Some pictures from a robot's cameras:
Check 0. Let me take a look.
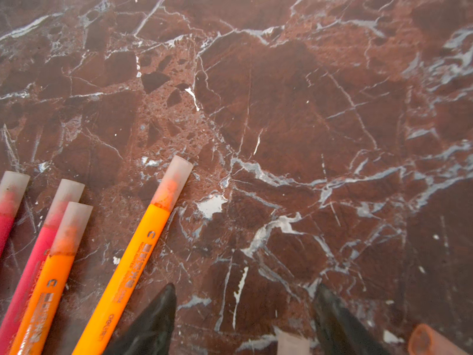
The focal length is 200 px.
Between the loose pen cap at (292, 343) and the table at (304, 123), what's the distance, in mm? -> About 127 millimeters
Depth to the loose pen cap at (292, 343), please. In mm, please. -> About 106 millimeters
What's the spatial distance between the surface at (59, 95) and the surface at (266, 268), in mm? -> About 265 millimeters
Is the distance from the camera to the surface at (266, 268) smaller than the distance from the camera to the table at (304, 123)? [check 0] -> Yes
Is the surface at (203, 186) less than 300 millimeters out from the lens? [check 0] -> Yes
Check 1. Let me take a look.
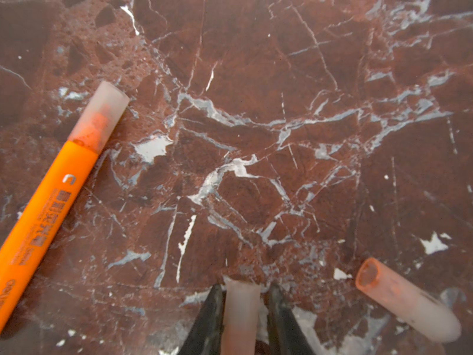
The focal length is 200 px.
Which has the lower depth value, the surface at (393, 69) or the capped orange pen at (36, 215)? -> The capped orange pen at (36, 215)
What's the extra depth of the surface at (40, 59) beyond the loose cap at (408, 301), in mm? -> About 55 millimeters
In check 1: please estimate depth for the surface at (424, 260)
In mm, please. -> About 96 millimeters
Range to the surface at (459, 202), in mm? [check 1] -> About 101 millimeters
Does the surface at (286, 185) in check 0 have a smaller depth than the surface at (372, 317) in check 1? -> No
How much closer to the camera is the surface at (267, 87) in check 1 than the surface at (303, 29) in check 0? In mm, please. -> 46 millimeters
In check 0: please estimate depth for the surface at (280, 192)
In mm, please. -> About 132 millimeters
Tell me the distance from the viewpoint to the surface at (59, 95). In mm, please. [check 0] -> About 219 millimeters
